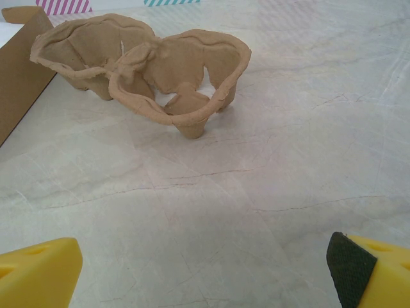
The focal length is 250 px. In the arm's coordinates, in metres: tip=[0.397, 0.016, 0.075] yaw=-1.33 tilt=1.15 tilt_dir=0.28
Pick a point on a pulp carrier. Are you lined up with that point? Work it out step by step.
Pulp carrier: pixel (154, 71)
Going straight down, the gripper lands at: (216, 289)
Error right in the image ~ -0.050 m
Error up in the image ~ 0.180 m
Image right, in the arm's axes = (cos(yaw), sin(yaw)) = (cos(-1.33), sin(-1.33)) = (0.238, -0.971)
Image up, in the arm's axes = (-sin(yaw), cos(yaw)) = (0.971, 0.238)
Move = error right * image right + error up * image up = -0.050 * (0.238, -0.971) + 0.180 * (0.971, 0.238) = (0.163, 0.091) m
Goal = tip + move = (0.397, 0.016) + (0.163, 0.091) = (0.560, 0.107) m
Length of the move = sqrt(0.163**2 + 0.091**2) = 0.187 m
Lined up (within 0.02 m)? 0.187 >= 0.02, so no
